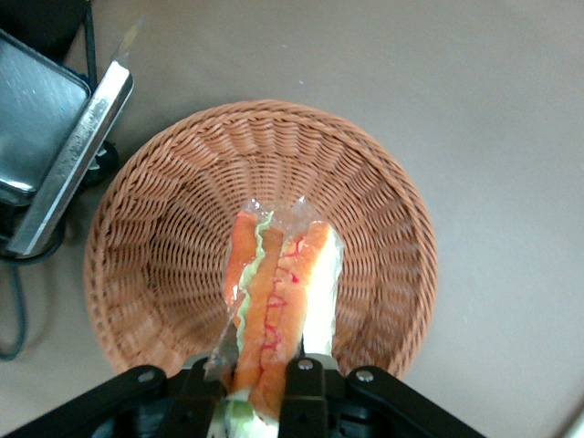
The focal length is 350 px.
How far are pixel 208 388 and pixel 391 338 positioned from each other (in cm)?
24.8

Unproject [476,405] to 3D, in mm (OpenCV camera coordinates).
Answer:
(197, 197, 380)

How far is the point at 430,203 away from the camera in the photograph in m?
0.352

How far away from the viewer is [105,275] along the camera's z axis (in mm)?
289

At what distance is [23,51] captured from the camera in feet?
0.831

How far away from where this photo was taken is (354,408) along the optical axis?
104 mm

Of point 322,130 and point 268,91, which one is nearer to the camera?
point 322,130

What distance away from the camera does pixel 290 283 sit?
5.75 inches

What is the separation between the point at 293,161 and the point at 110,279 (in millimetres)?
187

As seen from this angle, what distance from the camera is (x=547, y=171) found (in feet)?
1.170

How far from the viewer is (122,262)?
0.302 m

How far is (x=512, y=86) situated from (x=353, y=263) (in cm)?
23.4

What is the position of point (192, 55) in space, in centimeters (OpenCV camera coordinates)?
(-9.3, -15.4, 32.1)

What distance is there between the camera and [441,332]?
368 millimetres

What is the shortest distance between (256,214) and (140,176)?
0.427 feet

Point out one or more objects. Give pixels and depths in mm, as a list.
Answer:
- basket [165, 237]: 323 mm
- sandwich [275, 292]: 141 mm

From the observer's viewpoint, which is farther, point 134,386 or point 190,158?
point 190,158

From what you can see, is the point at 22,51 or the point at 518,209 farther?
the point at 518,209
